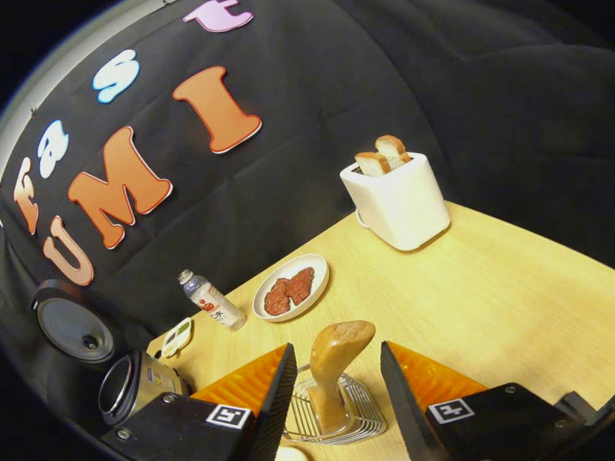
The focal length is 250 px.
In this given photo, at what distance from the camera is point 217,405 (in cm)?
7.0

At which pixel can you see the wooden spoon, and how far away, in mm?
[334, 355], 119 mm

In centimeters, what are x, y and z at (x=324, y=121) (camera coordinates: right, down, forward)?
(4.2, -36.9, 66.3)

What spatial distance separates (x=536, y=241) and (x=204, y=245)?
2.751ft

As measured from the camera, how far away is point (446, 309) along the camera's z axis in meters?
0.275

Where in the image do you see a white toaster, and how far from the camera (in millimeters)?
(395, 197), 372 millimeters

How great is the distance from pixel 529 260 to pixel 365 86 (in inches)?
27.42

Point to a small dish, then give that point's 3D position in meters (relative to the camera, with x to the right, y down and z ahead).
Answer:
(176,337), at (-0.447, 0.394, 0.663)

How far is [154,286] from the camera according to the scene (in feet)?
2.494

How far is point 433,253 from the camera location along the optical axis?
38.8cm

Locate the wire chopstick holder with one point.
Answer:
(360, 420)

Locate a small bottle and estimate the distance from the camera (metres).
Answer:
(211, 305), 0.514 metres

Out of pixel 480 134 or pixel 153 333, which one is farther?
pixel 153 333

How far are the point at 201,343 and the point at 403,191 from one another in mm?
654

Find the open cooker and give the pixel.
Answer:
(133, 386)

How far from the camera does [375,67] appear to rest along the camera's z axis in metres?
0.602

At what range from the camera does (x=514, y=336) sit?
0.562 ft

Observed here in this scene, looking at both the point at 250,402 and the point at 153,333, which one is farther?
the point at 153,333

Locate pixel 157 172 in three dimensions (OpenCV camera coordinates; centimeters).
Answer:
(-46.0, -20.1, 62.9)

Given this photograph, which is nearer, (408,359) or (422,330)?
(408,359)

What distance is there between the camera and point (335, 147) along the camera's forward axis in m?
0.699

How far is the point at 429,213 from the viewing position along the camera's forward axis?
1.269ft

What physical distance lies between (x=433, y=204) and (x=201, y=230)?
65.4 cm
